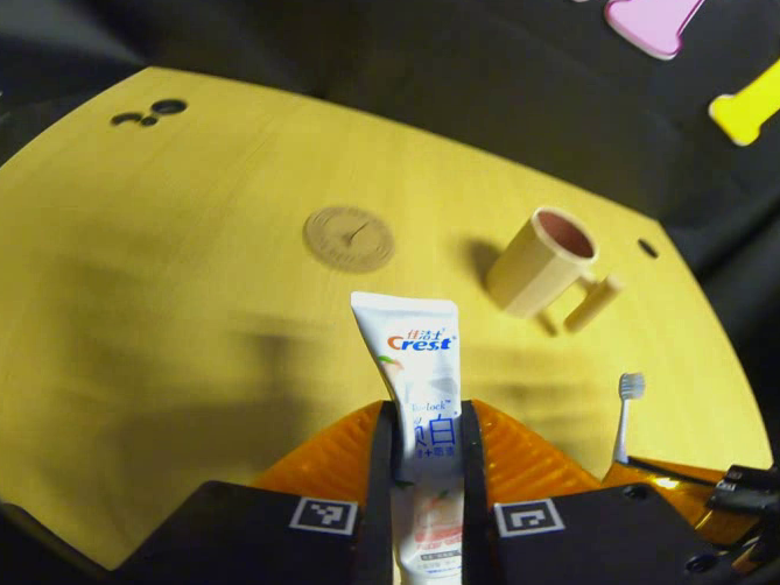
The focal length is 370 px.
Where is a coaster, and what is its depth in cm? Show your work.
Pixel: (350, 239)
Edges: (304, 240), (394, 240)
Size in pixels = 394 - 304 = 90 px
Actual size ≈ 9.4 cm
Depth = focal length * actual size / size in pixels = 370 * 9.4 / 90 = 38.6 cm
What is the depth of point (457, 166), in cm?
58.4
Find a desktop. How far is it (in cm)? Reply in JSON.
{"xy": [152, 305], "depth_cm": 22.4}
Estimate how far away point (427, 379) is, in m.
0.127
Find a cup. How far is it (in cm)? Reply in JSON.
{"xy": [546, 262], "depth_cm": 32.6}
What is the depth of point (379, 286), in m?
0.340
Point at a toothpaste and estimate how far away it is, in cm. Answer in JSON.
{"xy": [423, 406], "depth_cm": 12.3}
